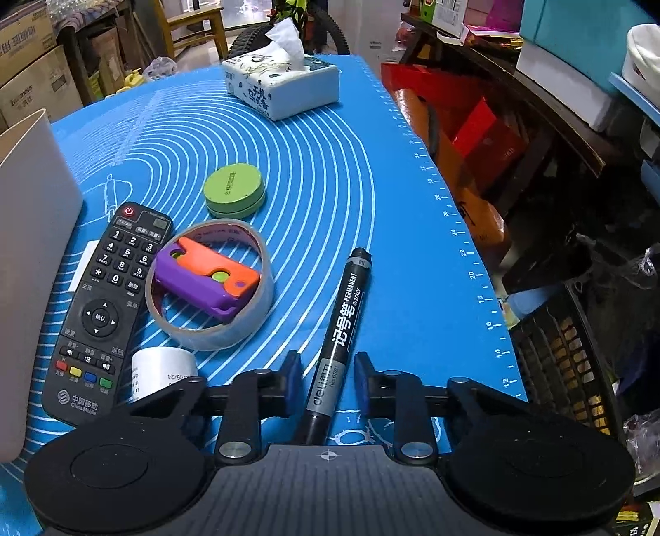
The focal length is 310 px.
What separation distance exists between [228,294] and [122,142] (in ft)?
1.027

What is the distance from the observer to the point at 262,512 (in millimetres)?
41

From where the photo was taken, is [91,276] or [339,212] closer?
[91,276]

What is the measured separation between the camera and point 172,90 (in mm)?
364

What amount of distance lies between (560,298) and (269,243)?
48.5 cm

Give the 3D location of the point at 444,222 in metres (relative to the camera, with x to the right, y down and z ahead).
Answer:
(0.090, -0.054, 0.225)

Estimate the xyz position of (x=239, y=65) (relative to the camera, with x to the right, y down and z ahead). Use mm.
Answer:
(-105, -264, 280)

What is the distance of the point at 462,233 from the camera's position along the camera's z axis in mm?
219

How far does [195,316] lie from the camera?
0.181m

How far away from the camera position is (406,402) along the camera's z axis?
7.9 centimetres

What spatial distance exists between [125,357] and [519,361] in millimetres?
668

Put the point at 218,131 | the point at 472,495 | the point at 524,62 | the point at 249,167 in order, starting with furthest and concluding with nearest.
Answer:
the point at 524,62 > the point at 218,131 > the point at 249,167 > the point at 472,495

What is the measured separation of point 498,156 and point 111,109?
0.809 metres

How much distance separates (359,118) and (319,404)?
0.952 feet

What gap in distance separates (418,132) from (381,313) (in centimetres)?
47.5

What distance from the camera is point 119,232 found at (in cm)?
17.9

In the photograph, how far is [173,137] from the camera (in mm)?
289

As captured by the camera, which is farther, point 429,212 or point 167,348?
point 429,212

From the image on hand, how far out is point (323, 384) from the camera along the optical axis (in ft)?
0.491

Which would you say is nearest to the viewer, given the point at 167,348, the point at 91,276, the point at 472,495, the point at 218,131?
the point at 472,495

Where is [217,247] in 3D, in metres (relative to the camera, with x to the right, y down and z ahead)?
(-0.080, -0.031, 0.209)

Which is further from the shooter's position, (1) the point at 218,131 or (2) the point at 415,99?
(2) the point at 415,99

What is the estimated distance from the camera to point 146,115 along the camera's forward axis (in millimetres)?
327
